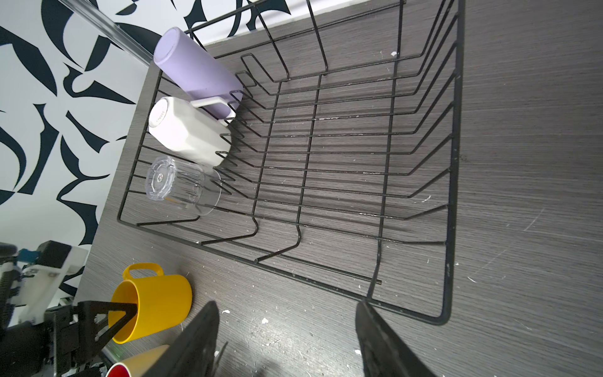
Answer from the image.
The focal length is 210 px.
1. Vector, fingertips to the lilac tumbler, camera axes x right, y down, z forward, millimetres.
[-147, -221, 219]
2. Compute the offset of the yellow mug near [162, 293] from the fingertips (where they meet when closed) in the camera frame, x right, y down, z forward, in millimetres.
[-200, 100, 234]
